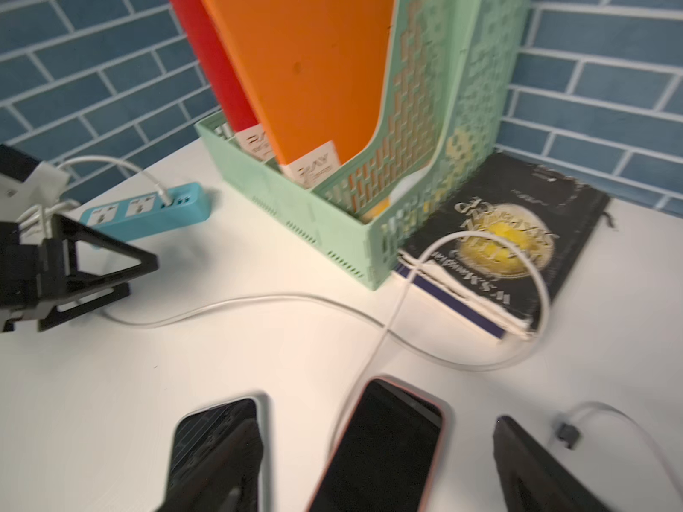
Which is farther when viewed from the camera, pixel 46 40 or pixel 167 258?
pixel 46 40

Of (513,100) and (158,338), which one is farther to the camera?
(513,100)

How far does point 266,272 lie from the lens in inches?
13.98

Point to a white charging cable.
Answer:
(267, 299)

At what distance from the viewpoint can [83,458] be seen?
10.29 inches

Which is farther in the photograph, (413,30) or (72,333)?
(72,333)

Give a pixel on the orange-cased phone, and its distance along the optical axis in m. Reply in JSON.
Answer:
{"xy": [381, 447], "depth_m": 0.215}

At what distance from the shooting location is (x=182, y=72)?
56.8 cm

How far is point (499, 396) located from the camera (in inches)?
9.10

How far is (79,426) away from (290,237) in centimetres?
25.9

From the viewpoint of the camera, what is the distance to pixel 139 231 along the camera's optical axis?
0.422 m

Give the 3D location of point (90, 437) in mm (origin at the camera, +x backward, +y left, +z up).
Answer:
(-271, 218, -149)

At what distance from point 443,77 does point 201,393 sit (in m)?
0.422

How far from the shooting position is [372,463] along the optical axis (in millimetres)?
209

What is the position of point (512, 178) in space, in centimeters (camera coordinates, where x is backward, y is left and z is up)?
(-34.6, -21.7, 9.2)

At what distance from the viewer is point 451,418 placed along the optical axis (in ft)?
0.749

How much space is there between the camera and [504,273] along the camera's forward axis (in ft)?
0.885

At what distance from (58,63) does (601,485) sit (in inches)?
30.17

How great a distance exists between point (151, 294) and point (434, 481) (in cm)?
35.0
